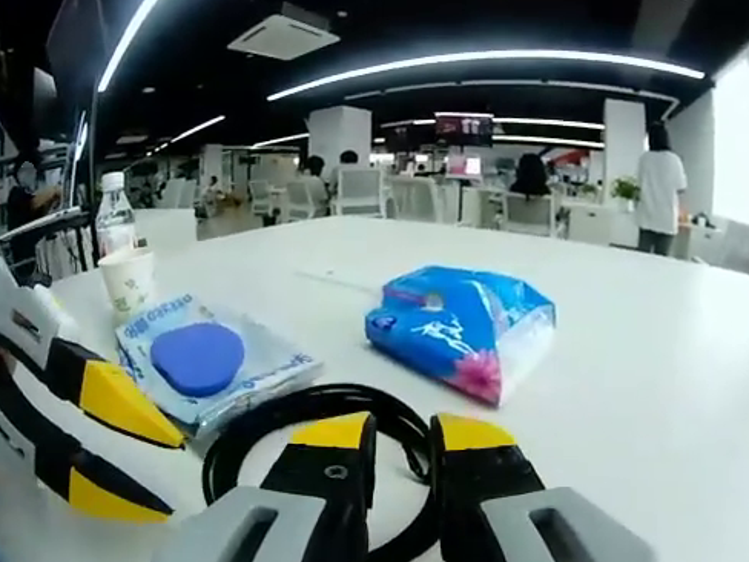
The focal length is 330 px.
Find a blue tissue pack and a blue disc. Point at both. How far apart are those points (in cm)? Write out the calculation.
Blue tissue pack: at (475, 330), depth ≈ 22.2 cm
Blue disc: at (198, 357), depth ≈ 21.8 cm
Gap across the image ≈ 21.2 cm
Depth gap = 22.2 - 21.8 = 0.4 cm
Distance = √(gap across the image² + depth gap²) = √(21.2² + 0.4²) = 21.2 cm
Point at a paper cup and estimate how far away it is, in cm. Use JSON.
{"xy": [126, 269], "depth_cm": 24.7}
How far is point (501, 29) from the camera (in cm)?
271.5
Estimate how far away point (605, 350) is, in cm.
26.5
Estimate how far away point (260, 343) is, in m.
0.244
